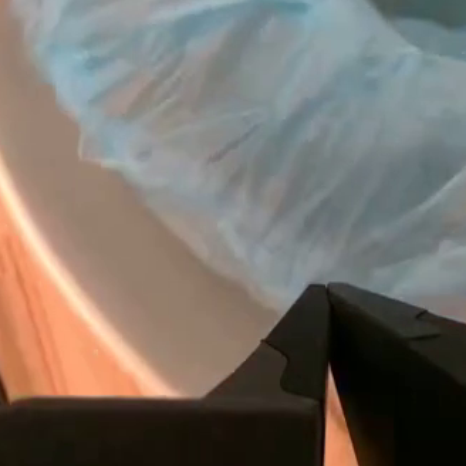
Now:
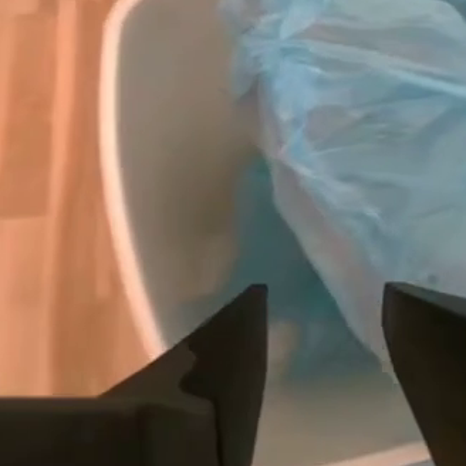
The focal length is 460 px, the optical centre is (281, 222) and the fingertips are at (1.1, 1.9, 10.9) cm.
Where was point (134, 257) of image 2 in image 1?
[67, 274]
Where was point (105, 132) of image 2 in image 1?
[0, 174]
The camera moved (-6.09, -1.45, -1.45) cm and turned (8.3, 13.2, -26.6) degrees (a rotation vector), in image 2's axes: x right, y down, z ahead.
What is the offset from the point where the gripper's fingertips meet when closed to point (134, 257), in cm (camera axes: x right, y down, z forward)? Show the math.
Same point in image 1: (67, 274)
Lens distortion: small
Corrected for the turn = (67, 274) rotated by (-8.3, -13.2, 26.6) degrees = (-98, 207)
Shift in x = -98 - 134 = -232 px
Pixels from centre = -98 - 281 = -379 px
Depth = (focal length · move right - pixels from centre · move ahead) / shift = (460 · (-6.09) - (-379) · (-1.45)) / (-232) = (-2801.4 - 549.55) / (-232) = -3350.95 / (-232) = 14.4 cm
Right of the camera = (x - centre x) · depth / focal length = (134 - 281) · 14.4 / 460 = -4.6 cm
Down from the camera = (y - centre y) · depth / focal length = (257 - 222) · 14.4 / 460 = 1.1 cm
Offset = (right, down, depth) - fingertips = (-4.6, 1.1, 14.4) - (1.1, 1.9, 10.9) = (-5.7, -0.8, 3.5) cm
Between the fingers? no
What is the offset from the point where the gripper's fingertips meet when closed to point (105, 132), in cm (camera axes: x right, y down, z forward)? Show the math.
Same point in image 1: (0, 174)
Lens distortion: small
Corrected for the turn = (0, 174) rotated by (-8.3, -13.2, 26.6) degrees = (-110, 70)
Shift in x = -110 - 105 = -215 px
Pixels from centre = -110 - 281 = -391 px
Depth = (focal length · move right - pixels from centre · move ahead) / shift = (460 · (-6.09) - (-391) · (-1.45)) / (-215) = (-2801.4 - 566.95) / (-215) = -3368.35 / (-215) = 15.7 cm
Right of the camera = (x - centre x) · depth / focal length = (105 - 281) · 15.7 / 460 = -6.0 cm
Down from the camera = (y - centre y) · depth / focal length = (132 - 222) · 15.7 / 460 = -3.1 cm
Offset = (right, down, depth) - fingertips = (-6.0, -3.1, 15.7) - (1.1, 1.9, 10.9) = (-7.1, -5.0, 4.8) cm
Between the fingers? no
